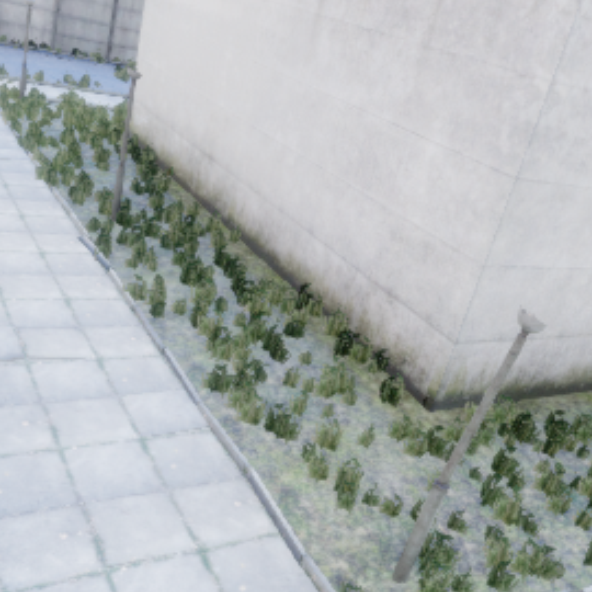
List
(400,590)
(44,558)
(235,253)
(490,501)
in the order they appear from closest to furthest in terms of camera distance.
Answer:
(44,558)
(400,590)
(490,501)
(235,253)

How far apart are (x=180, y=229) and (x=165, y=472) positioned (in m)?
8.63

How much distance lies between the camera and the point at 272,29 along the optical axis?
612 inches

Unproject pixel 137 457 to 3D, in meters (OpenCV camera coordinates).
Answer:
(-1.95, 1.98, 8.61)

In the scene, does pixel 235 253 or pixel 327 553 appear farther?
pixel 235 253

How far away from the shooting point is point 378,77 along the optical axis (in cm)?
1246

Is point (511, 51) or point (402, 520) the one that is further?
point (511, 51)

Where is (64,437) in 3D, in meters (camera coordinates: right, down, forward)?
(-2.84, 1.74, 8.64)

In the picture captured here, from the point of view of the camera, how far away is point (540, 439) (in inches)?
449

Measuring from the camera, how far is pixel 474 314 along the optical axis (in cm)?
1080

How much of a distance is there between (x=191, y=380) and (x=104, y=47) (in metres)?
32.4

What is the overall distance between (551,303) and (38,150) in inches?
524

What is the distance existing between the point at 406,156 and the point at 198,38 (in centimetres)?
945

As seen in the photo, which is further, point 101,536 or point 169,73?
point 169,73

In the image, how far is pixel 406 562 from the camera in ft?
24.9

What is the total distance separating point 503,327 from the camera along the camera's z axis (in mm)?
11314

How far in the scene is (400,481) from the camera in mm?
9433

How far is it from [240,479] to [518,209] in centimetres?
551

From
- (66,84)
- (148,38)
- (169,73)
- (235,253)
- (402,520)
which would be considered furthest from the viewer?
(66,84)

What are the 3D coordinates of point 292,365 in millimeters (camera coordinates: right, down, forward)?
(-48, 1159, 11740)

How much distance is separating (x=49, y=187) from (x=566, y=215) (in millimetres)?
11612

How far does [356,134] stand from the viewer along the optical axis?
13.0 metres

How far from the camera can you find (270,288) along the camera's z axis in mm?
14312
